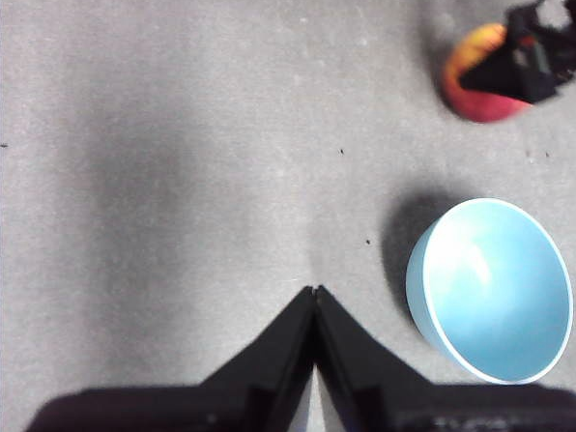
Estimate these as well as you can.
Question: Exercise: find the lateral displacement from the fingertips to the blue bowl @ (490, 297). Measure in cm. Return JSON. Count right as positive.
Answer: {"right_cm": 13.6}

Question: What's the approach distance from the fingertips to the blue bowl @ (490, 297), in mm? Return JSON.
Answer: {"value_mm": 192}

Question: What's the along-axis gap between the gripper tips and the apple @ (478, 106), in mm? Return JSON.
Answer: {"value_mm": 265}

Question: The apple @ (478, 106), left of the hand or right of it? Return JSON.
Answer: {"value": "right"}

